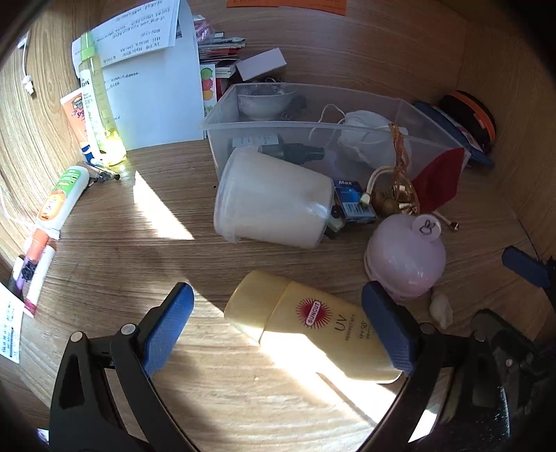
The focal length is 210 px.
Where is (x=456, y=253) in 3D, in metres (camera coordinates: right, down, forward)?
(0.178, 0.027, 0.156)

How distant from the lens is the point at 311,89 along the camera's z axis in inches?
9.66

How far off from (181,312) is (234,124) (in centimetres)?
12.5

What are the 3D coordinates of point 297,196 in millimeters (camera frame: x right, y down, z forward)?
(11, -17, 122)

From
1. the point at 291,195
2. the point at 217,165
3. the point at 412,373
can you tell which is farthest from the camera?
the point at 217,165

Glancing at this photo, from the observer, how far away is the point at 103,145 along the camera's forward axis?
218mm

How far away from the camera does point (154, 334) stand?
0.065 m

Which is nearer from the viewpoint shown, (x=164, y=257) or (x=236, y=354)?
(x=236, y=354)

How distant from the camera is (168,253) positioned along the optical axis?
0.152 metres

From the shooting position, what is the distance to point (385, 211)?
17.6 centimetres

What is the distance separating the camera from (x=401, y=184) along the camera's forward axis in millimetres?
162

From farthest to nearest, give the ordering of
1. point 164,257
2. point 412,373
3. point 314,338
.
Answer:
point 164,257
point 314,338
point 412,373

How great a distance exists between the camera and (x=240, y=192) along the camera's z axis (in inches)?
4.60

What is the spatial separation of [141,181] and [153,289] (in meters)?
0.148

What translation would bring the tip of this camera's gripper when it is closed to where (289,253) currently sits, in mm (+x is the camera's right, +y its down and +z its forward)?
(9, -14, 26)

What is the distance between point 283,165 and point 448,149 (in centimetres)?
16.2

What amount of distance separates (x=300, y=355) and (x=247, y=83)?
30.1 cm

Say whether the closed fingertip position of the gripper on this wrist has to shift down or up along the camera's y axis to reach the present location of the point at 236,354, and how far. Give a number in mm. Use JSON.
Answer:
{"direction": "down", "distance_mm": 40}

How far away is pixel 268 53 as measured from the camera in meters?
0.241

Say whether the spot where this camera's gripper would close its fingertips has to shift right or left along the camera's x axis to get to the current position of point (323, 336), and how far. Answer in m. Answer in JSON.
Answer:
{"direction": "right", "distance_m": 0.022}

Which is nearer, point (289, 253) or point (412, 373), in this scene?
point (412, 373)

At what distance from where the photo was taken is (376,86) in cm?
33.6

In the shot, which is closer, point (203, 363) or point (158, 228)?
point (203, 363)

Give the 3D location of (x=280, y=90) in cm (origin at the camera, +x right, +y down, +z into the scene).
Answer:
(0.4, -18.5, 25.1)

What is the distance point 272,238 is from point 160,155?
22.6 centimetres

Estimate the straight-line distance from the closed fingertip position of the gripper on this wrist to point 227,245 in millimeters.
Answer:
52

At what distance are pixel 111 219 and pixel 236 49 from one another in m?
0.258
